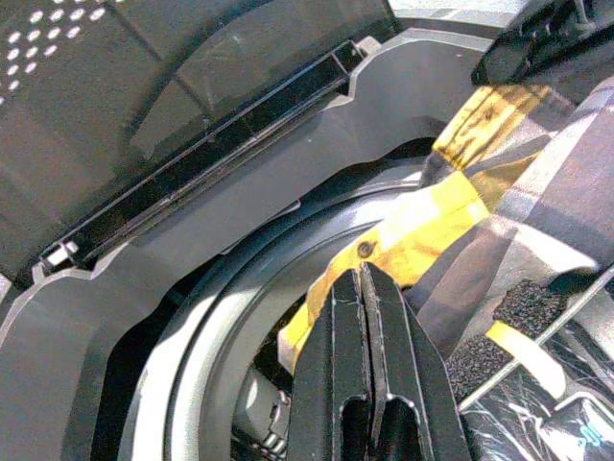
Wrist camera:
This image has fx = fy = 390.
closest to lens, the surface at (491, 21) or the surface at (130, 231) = the surface at (491, 21)
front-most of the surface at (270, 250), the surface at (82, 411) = the surface at (82, 411)
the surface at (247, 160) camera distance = 35.3cm
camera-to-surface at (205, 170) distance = 35.6cm
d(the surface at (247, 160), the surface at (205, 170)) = 3.9cm
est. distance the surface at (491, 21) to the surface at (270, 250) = 31.7cm
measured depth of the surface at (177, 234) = 36.8cm
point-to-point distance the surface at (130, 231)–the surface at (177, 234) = 4.5cm
